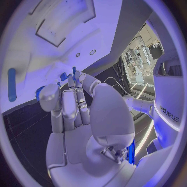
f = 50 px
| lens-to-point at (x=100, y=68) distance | 18.1 inches |
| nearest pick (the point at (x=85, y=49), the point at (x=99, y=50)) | the point at (x=85, y=49) |
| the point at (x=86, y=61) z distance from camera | 7.3 inches |
